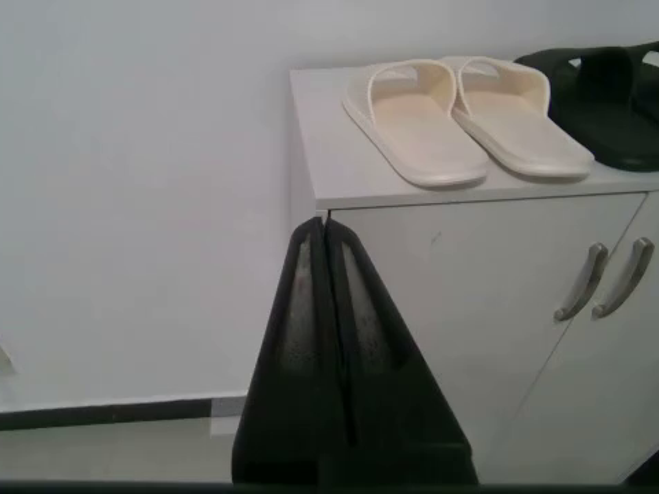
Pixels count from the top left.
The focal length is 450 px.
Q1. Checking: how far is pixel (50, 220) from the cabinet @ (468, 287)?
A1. Approx. 60.8 cm.

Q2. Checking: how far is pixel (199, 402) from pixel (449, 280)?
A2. Approx. 76.2 cm.

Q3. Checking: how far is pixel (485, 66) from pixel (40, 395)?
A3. Approx. 102.6 cm.

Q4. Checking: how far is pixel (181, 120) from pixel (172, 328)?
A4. Approx. 42.1 cm.

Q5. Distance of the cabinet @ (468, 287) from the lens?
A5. Approx. 43.8 cm.

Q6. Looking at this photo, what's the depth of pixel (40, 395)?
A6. Approx. 90.1 cm.

